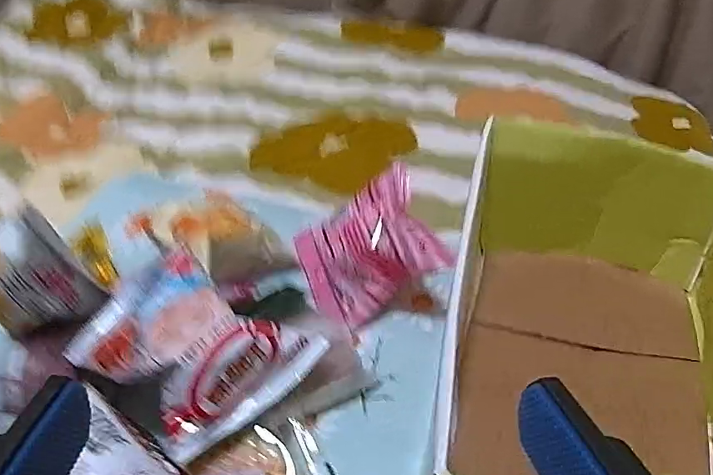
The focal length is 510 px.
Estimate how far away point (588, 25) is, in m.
1.204
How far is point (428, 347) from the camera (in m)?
0.390
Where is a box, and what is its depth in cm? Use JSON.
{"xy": [621, 268], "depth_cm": 42.0}
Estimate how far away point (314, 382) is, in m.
0.343
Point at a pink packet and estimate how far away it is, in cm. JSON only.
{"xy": [371, 250], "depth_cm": 38.2}
